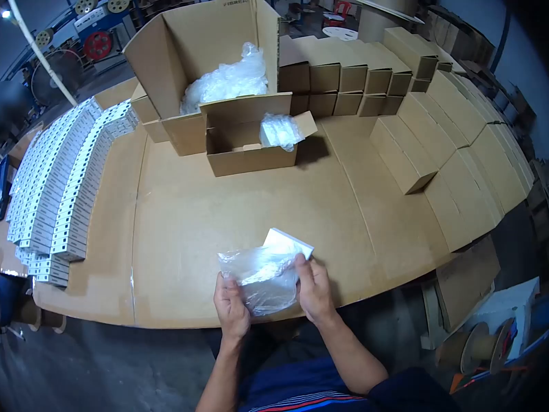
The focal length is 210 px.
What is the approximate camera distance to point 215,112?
0.46m

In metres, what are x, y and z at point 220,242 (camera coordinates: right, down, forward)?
(-0.122, 0.084, 0.467)

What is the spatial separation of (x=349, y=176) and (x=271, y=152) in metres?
0.23

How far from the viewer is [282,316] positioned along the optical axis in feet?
1.32

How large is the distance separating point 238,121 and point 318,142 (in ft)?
0.79

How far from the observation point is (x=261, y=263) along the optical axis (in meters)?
0.34

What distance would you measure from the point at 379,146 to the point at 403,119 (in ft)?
0.41

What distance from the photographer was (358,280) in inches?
17.13

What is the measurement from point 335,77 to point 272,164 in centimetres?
33.0

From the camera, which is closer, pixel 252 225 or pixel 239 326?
pixel 239 326

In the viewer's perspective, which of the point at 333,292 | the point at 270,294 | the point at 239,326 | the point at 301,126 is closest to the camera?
the point at 239,326

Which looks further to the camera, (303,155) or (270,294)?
(303,155)

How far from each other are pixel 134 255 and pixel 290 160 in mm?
477

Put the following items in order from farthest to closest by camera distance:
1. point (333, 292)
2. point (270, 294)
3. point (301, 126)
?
point (301, 126)
point (333, 292)
point (270, 294)

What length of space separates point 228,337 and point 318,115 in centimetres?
65.2

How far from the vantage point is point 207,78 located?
57.8 cm

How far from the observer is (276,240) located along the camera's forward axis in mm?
364

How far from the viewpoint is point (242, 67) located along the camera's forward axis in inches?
21.41

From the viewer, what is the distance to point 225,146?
57.8 centimetres

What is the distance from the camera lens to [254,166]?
1.670ft

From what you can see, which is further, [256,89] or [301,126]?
[256,89]

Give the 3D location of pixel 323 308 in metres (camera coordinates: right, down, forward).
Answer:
(0.080, 0.159, 0.299)

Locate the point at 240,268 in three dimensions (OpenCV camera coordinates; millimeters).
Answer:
(-52, 99, 324)
